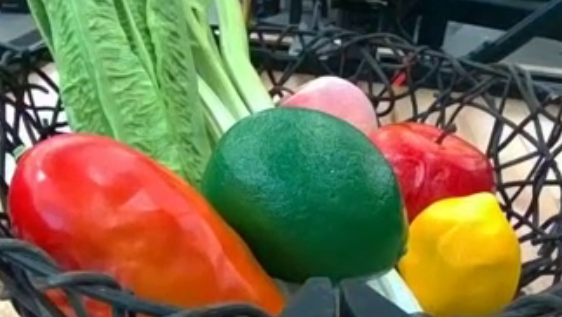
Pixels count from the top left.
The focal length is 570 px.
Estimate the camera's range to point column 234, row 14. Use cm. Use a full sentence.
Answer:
The depth of point column 234, row 14 is 35.0 cm.
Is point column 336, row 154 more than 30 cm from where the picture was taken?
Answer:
Nope.
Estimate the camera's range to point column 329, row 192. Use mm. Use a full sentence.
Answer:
Relative to the camera, point column 329, row 192 sits at a depth of 183 mm.
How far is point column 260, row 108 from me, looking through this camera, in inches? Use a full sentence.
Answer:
Measured from the camera, point column 260, row 108 is 12.7 in away.
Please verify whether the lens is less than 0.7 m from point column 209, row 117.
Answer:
Yep.
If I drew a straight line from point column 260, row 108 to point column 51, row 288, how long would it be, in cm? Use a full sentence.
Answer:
The straight-line distance between point column 260, row 108 and point column 51, row 288 is 19.2 cm.
